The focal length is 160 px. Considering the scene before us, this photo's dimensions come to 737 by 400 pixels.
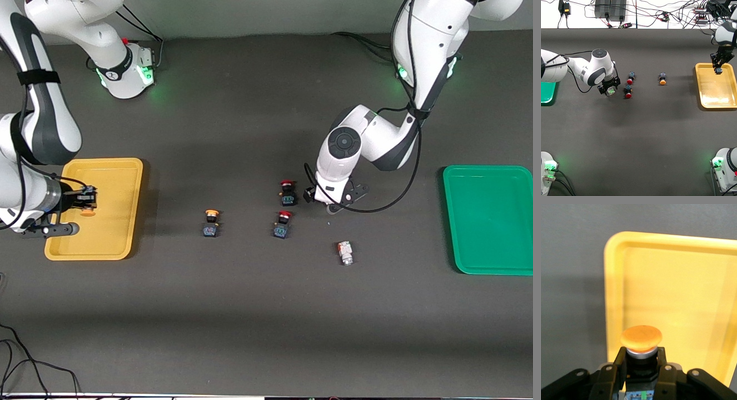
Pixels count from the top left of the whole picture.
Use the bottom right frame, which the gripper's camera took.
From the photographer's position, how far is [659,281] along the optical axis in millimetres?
290

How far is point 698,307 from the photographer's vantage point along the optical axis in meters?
0.302

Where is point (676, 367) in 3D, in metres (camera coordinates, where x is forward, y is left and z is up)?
(0.126, -0.030, -0.054)

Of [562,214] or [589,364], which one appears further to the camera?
[589,364]

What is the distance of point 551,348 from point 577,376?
1.000 ft

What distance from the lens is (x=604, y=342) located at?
34.8cm

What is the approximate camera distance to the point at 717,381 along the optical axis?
9.8 cm

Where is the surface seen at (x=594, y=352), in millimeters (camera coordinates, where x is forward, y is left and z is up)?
(359, 100, -113)

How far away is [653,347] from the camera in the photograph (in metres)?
0.140

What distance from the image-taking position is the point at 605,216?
264 mm

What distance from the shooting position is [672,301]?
302 millimetres

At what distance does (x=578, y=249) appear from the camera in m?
0.286

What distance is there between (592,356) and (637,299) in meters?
0.175

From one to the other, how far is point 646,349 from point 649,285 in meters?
0.172

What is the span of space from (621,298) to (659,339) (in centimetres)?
17.2

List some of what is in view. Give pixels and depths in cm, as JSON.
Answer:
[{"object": "tray", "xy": [689, 294], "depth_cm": 29.4}]

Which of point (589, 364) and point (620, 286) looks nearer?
point (620, 286)
